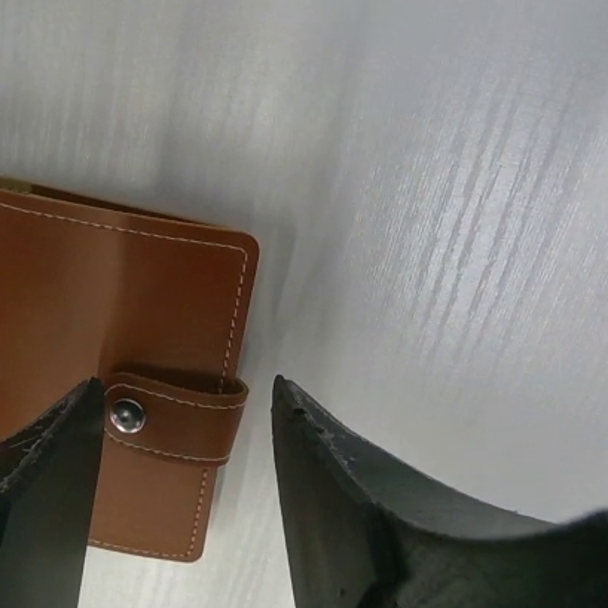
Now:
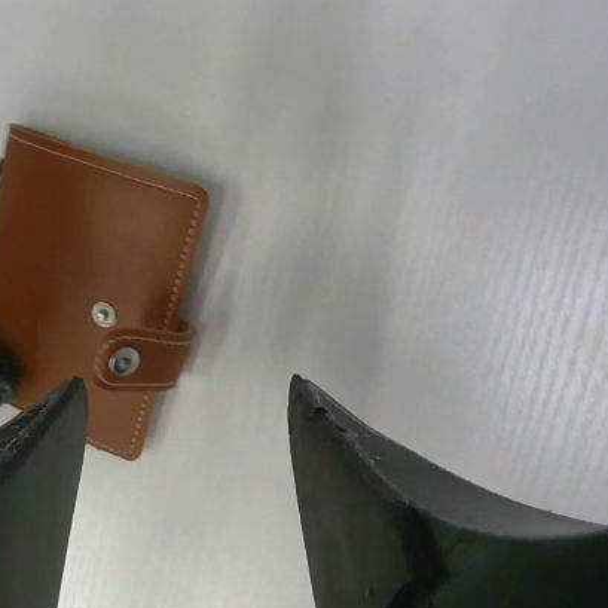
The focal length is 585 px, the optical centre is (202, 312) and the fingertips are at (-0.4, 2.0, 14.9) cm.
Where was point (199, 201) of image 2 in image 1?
[247, 252]
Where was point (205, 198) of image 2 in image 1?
[255, 247]
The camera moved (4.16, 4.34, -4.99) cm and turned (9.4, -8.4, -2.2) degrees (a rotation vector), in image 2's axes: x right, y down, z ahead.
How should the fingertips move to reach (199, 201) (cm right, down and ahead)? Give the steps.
In image 1: (247, 252)
Lens distortion: small
With the camera's turn undone = (247, 252) rotated by (-9.4, 8.4, 2.2) degrees = (335, 352)
Disparity in y = 352 − 201 = 151 px
Pixels from centre = 352 − 312 = 40 px
Depth = (focal length × move down − pixels from centre × move ahead) / disparity = (585 × 4.34 − 40 × (-4.99)) / 151 = (2538.9 − (-199.6)) / 151 = 2738.5 / 151 = 18.1 cm
Right of the camera = (x − centre x) × depth / focal length = (199 − 202) × 18.1 / 585 = -0.1 cm
Down from the camera = (y − centre y) × depth / focal length = (201 − 312) × 18.1 / 585 = -3.4 cm
Offset = (right, down, depth) − fingertips = (-0.1, -3.4, 18.1) − (-0.4, 2.0, 14.9) = (0.3, -5.4, 3.2) cm
Is that point where the fingertips would close? no
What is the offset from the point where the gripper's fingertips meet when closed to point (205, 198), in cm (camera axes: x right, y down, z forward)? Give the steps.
In image 1: (255, 247)
Lens distortion: small
With the camera's turn undone = (255, 247) rotated by (-9.4, 8.4, 2.2) degrees = (344, 347)
Disparity in y = 347 − 198 = 149 px
Pixels from centre = 347 − 312 = 35 px
Depth = (focal length × move down − pixels from centre × move ahead) / disparity = (585 × 4.34 − 35 × (-4.99)) / 149 = (2538.9 − (-174.65)) / 149 = 2713.55 / 149 = 18.2 cm
Right of the camera = (x − centre x) × depth / focal length = (205 − 202) × 18.2 / 585 = 0.1 cm
Down from the camera = (y − centre y) × depth / focal length = (198 − 312) × 18.2 / 585 = -3.5 cm
Offset = (right, down, depth) − fingertips = (0.1, -3.5, 18.2) − (-0.4, 2.0, 14.9) = (0.5, -5.5, 3.3) cm
Is that point where the fingertips would close? no
